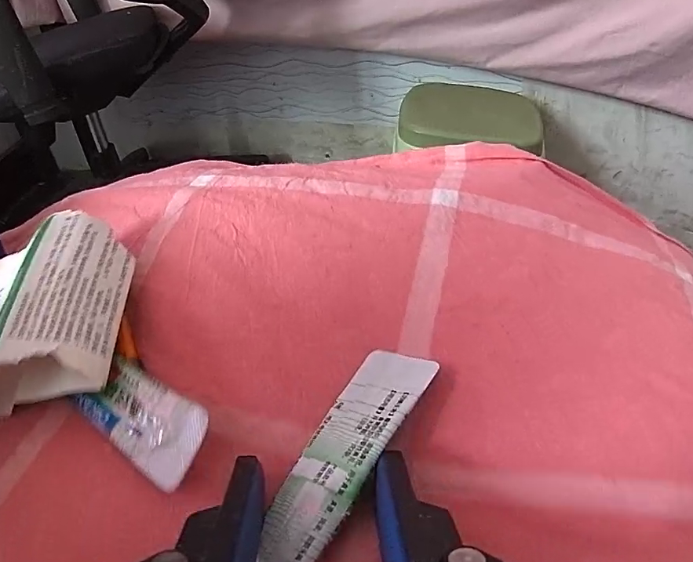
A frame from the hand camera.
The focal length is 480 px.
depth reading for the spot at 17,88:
48 centimetres
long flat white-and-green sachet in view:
Y
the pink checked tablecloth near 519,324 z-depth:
14 centimetres
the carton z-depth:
13 centimetres
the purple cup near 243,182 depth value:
no purple cup in this image
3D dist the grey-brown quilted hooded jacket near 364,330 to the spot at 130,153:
not in the image
